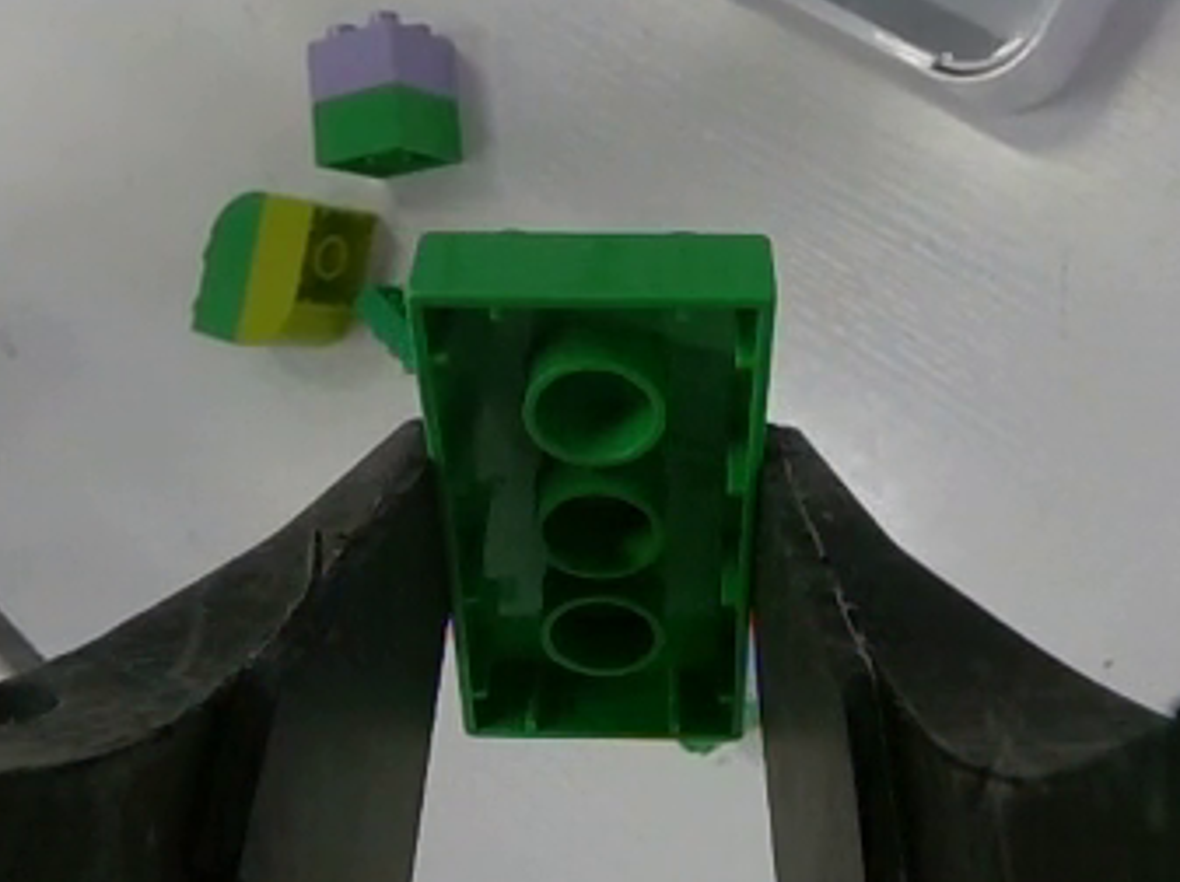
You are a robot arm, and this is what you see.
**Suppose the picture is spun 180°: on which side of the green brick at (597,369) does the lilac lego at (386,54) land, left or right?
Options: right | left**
right

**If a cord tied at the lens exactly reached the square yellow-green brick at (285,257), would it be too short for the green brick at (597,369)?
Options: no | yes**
no

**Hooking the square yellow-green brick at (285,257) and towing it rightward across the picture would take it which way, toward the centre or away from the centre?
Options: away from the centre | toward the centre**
toward the centre

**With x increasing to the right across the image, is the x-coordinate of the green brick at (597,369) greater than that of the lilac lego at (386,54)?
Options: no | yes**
yes

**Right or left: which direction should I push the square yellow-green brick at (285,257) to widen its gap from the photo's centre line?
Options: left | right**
left

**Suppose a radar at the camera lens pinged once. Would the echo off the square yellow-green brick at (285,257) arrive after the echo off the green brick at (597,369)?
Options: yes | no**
yes

